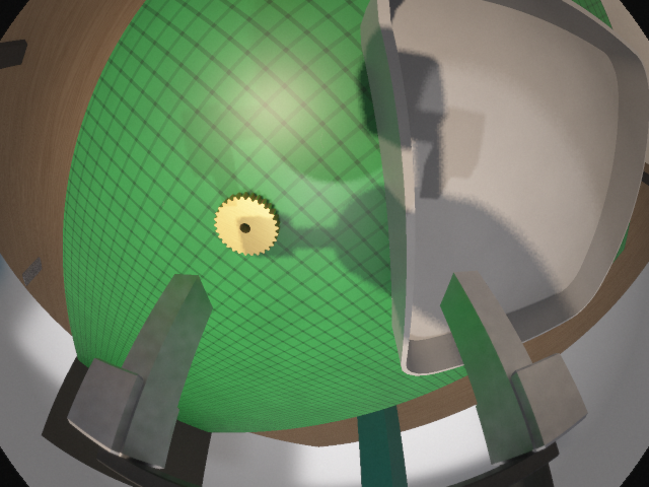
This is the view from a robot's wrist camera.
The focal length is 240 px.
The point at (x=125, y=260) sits 8 in from the gripper's fingertips.
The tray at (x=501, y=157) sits 6 in from the gripper's fingertips.
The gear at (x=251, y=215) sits 3 in from the gripper's fingertips.
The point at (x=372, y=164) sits 3 in from the gripper's fingertips.
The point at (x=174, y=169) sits 5 in from the gripper's fingertips.
